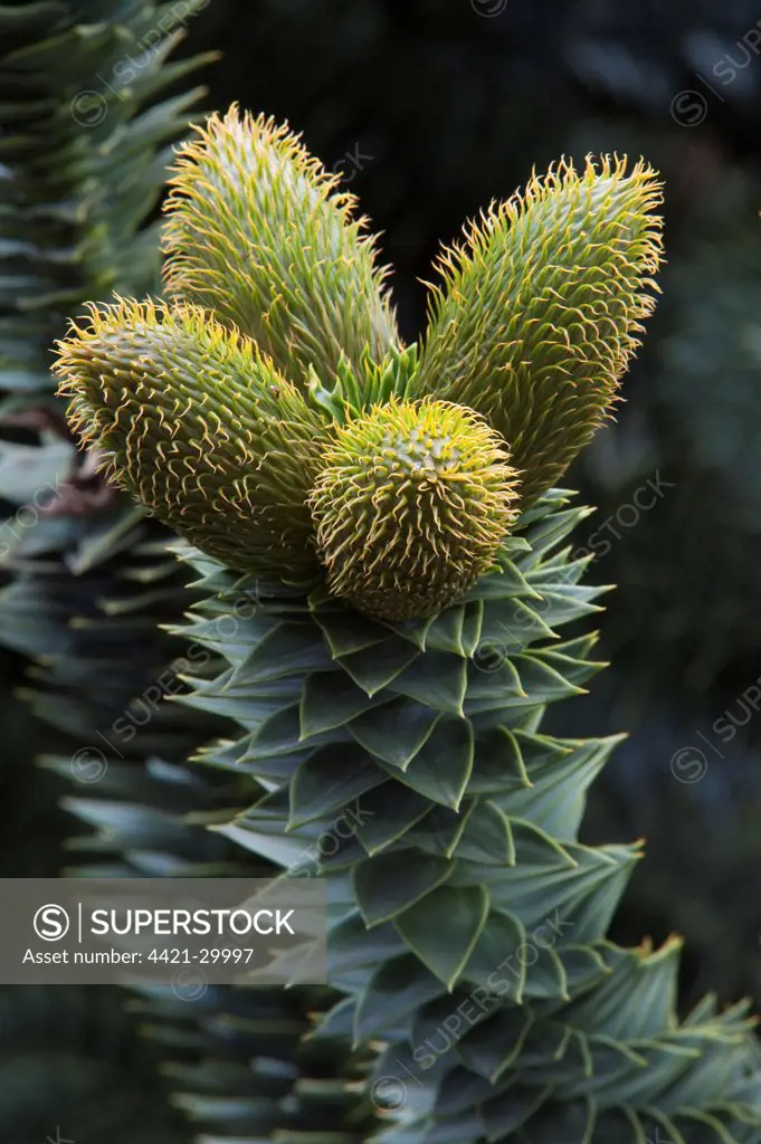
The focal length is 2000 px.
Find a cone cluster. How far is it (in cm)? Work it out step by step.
Location: (334, 335)
Endpoints: (74, 418), (640, 322)
Size in pixels = sqrt((640 - 74)^2 + (418 - 322)^2) = 574 px
Physical size: about 15.5 cm
Depth = focal length * physical size / size in pixels = 2000 * 15.5 / 574 = 54.0 cm
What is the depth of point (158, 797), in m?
0.770
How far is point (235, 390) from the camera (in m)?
0.524
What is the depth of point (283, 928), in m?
0.659
